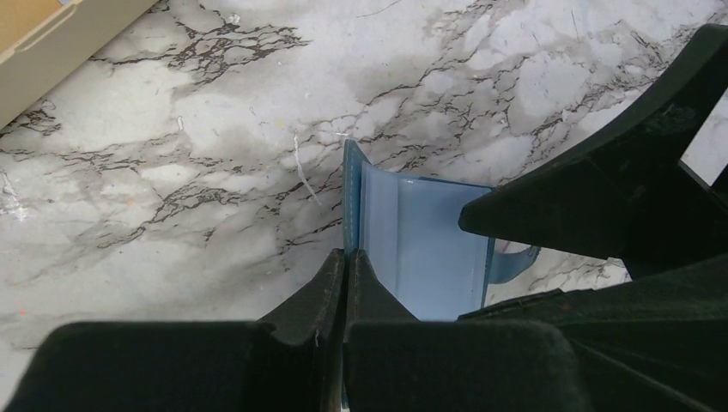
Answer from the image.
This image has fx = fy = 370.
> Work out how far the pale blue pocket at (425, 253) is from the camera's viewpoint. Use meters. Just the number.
0.227
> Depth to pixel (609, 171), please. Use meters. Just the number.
0.154
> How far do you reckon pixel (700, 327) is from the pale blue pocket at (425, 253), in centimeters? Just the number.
14.9
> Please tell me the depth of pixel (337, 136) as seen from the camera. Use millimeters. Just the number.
209
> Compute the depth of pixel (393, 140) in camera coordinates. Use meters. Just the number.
0.221
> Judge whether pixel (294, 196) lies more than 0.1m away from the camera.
Yes
